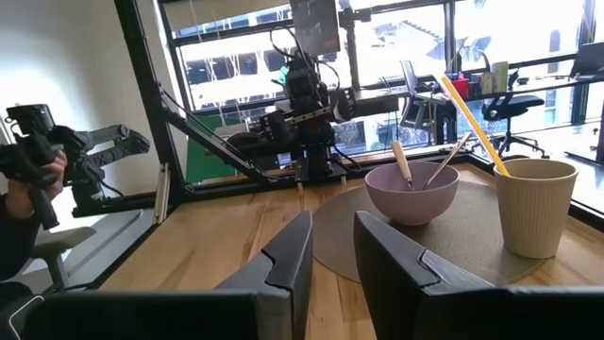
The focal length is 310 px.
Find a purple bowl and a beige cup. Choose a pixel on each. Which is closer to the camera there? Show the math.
Purple bowl: pixel (412, 193), depth ≈ 43.6 cm
Beige cup: pixel (533, 202), depth ≈ 34.6 cm
Compare the depths: 34.6 < 43.6
Closer to the camera: beige cup
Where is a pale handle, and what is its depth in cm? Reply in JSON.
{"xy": [403, 163], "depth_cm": 56.1}
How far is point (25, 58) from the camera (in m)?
2.220
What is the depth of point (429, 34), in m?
3.185
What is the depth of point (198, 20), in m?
2.797
